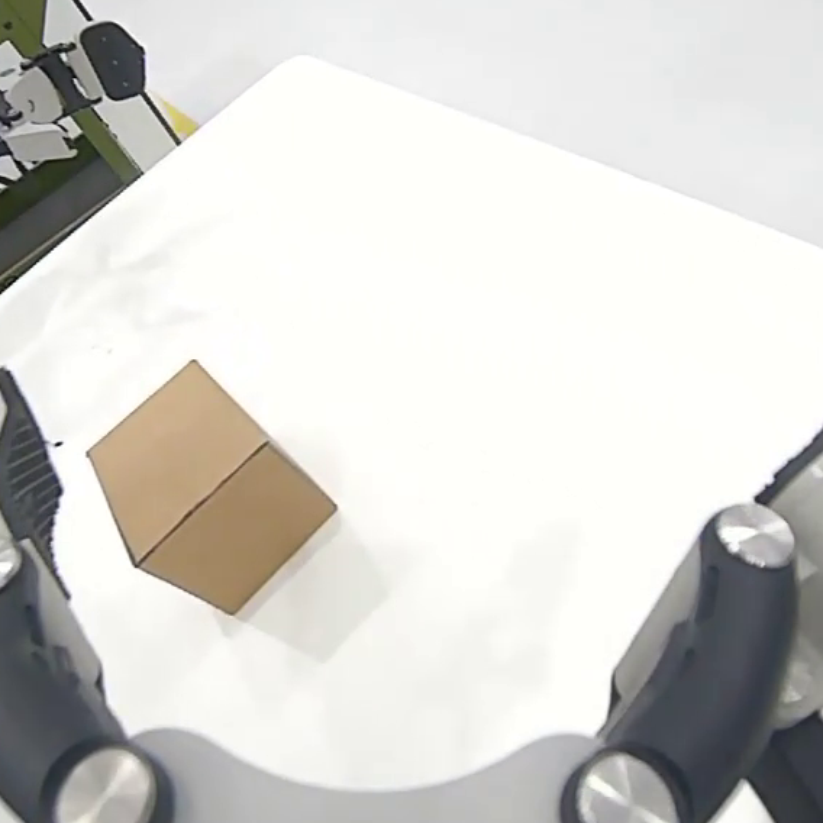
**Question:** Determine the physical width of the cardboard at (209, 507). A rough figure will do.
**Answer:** 11 centimeters.

